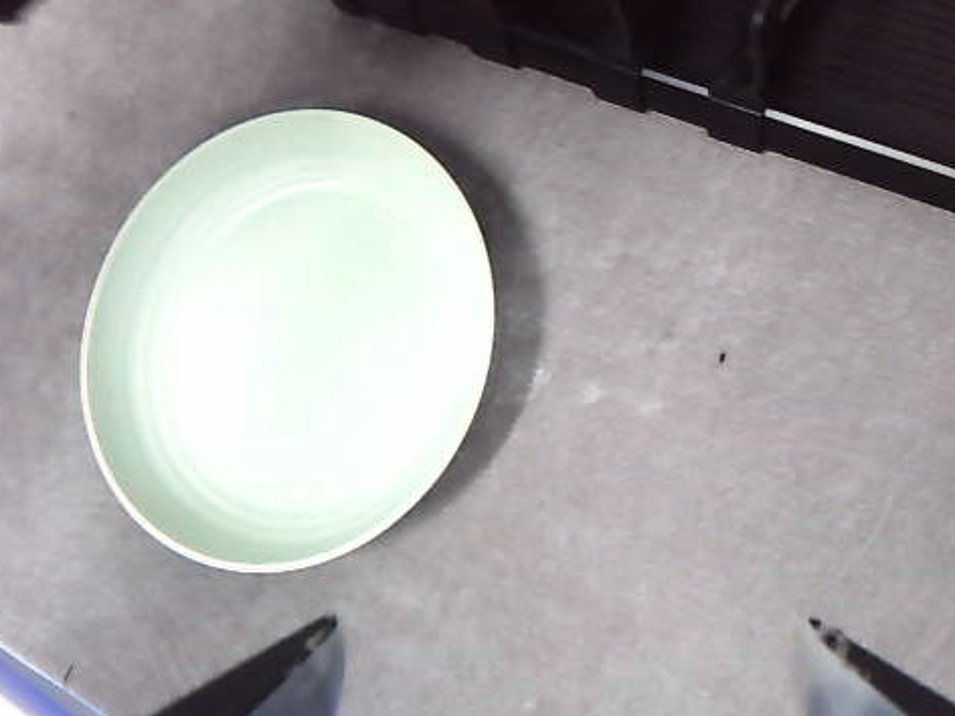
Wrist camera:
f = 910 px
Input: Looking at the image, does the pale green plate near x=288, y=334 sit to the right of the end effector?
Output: no
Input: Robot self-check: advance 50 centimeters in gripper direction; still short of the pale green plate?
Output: no
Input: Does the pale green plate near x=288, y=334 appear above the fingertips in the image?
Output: yes
